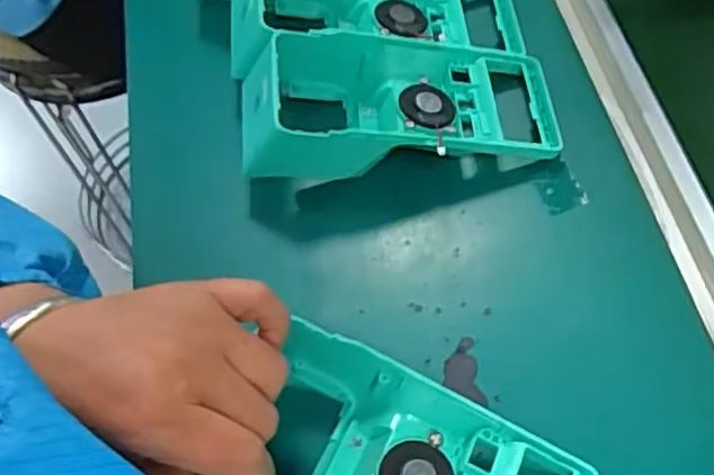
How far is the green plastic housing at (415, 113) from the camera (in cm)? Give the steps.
Edge pixels: (240, 107), (552, 107)
True span: about 18.7 cm
Span in pixels = 552 - 240 = 312 px
Focal length: about 700 px
Depth = focal length * true span / span in pixels = 700 * 18.7 / 312 = 42.0 cm
